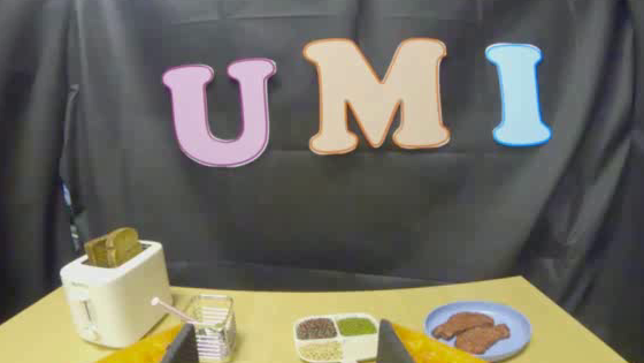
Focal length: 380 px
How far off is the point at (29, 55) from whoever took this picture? 792 millimeters
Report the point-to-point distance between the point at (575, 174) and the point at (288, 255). 817 millimeters
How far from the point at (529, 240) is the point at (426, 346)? 928 millimeters
